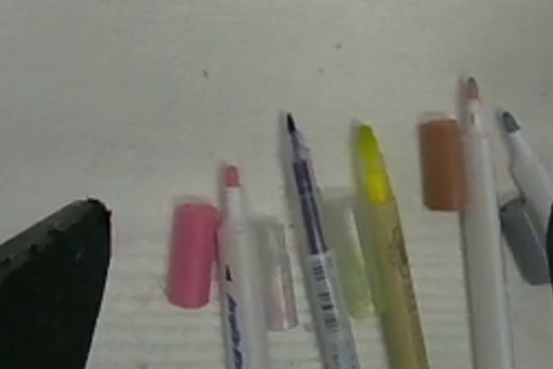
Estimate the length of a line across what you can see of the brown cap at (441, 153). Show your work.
True size: about 3.2 cm
Opposite edges: (439, 117), (445, 211)
Size in pixels = sqrt((445 - 439)^2 + (211 - 117)^2) = 94 px
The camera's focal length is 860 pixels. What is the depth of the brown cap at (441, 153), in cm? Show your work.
Depth = focal length * true size / size in pixels = 860 * 3.2 / 94 = 29.3 cm
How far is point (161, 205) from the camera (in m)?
0.264
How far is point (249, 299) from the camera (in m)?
0.270
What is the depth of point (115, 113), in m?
0.258
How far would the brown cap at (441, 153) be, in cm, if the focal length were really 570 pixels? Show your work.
Depth = focal length * true size / size in pixels = 570 * 3.2 / 94 = 19.4 cm
